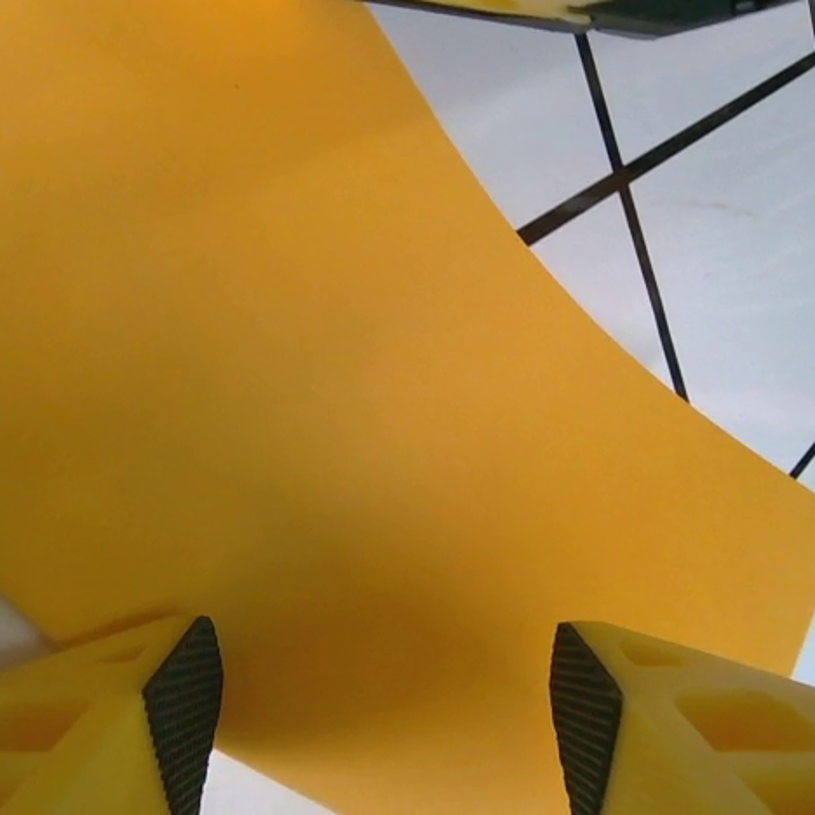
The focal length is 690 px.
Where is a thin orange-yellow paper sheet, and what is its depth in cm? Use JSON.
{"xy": [256, 328], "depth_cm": 9.7}
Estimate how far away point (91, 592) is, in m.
0.086
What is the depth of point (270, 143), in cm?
9.6
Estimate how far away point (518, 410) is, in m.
0.127
